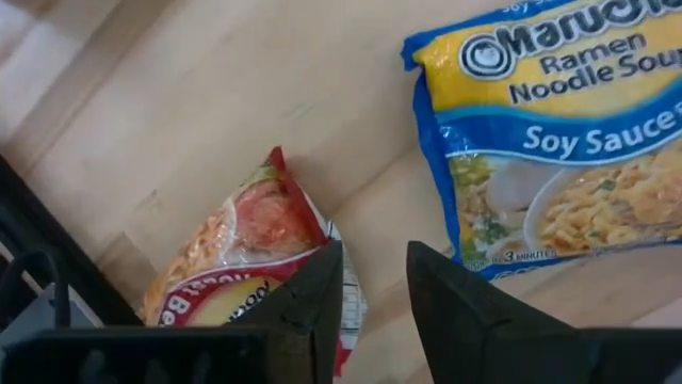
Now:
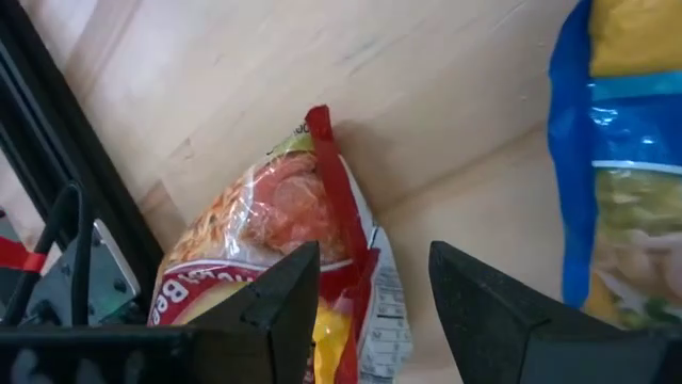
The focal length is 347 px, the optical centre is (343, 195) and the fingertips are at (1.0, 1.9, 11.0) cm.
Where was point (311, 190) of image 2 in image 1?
[280, 205]
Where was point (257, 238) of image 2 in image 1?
[246, 245]
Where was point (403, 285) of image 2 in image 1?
[352, 262]
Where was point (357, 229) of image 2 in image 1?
[317, 227]
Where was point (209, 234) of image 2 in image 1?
[201, 253]
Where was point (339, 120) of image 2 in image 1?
[289, 155]
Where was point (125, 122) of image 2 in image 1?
[77, 190]
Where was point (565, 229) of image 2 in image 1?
[441, 197]
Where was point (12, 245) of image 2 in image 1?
out of view
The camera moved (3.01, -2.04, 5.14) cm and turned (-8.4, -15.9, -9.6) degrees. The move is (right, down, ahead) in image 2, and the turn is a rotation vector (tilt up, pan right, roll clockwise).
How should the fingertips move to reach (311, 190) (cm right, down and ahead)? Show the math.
In image 1: (280, 205)
Lens distortion: small
With the camera's turn undone = (280, 205) rotated by (8.4, 15.9, 9.6) degrees = (380, 151)
Parallax in x = 380 - 311 = 69 px
Pixels from centre = 380 - 343 = 37 px
Depth = (focal length * move right - pixels from centre * move ahead) / parallax = (347 * 3.01 - 37 * 5.14) / 69 = (1044.47 - 190.18) / 69 = 854.29 / 69 = 12.4 cm
Right of the camera = (x - centre x) * depth / focal length = (311 - 343) * 12.4 / 347 = -1.1 cm
Down from the camera = (y - centre y) * depth / focal length = (190 - 195) * 12.4 / 347 = -0.2 cm
Offset = (right, down, depth) - fingertips = (-1.1, -0.2, 12.4) - (1.0, 1.9, 11.0) = (-2.1, -2.1, 1.4) cm
If I closed now, would that point be between the fingertips? no
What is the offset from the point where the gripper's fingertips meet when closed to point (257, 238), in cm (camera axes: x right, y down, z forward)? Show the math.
In image 1: (246, 245)
Lens distortion: small
With the camera's turn undone = (246, 245) rotated by (8.4, 15.9, 9.6) degrees = (342, 185)
Parallax in x = 342 - 257 = 85 px
Pixels from centre = 342 - 343 = -1 px
Depth = (focal length * move right - pixels from centre * move ahead) / parallax = (347 * 3.01 - (-1) * 5.14) / 85 = (1044.47 - (-5.14)) / 85 = 1049.61 / 85 = 12.3 cm
Right of the camera = (x - centre x) * depth / focal length = (257 - 343) * 12.3 / 347 = -3.0 cm
Down from the camera = (y - centre y) * depth / focal length = (238 - 195) * 12.3 / 347 = 1.5 cm
Offset = (right, down, depth) - fingertips = (-3.0, 1.5, 12.3) - (1.0, 1.9, 11.0) = (-4.0, -0.4, 1.3) cm
If I closed now, would that point be between the fingertips? maybe
